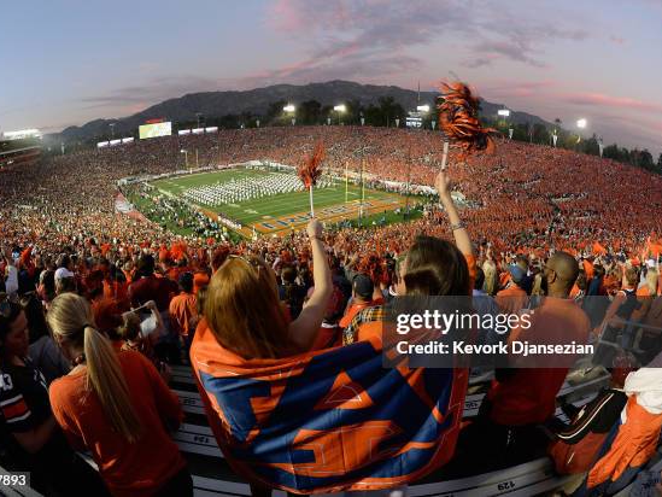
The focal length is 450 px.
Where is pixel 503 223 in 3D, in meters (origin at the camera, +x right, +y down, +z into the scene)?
(10.64, -1.53, 28.05)

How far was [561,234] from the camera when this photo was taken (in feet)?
86.3

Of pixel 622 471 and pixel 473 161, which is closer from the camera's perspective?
pixel 622 471

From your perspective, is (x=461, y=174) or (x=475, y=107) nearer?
(x=475, y=107)

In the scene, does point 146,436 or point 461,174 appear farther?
point 461,174

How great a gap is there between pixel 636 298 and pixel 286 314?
6.26 meters

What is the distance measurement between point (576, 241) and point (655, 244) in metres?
5.88

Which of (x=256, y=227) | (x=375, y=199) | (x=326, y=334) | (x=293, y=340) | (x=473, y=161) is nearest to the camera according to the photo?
(x=293, y=340)

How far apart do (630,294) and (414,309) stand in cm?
587

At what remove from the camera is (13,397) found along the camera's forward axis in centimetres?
232

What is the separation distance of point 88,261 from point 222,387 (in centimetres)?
966

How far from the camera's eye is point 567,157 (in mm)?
52555

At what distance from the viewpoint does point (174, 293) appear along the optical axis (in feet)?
20.4

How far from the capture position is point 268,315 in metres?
1.93

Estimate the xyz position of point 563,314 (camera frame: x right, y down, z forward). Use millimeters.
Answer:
(1381, 390, 2709)

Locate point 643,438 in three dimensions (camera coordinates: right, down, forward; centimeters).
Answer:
(192, 117, 282)

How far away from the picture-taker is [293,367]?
1.95 m

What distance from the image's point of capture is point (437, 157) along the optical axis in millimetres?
57053

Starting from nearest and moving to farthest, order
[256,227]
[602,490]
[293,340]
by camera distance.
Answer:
1. [293,340]
2. [602,490]
3. [256,227]

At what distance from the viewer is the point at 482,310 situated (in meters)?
3.05

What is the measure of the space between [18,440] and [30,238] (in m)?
23.3

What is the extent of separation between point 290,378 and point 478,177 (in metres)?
46.8

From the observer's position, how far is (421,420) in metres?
2.07
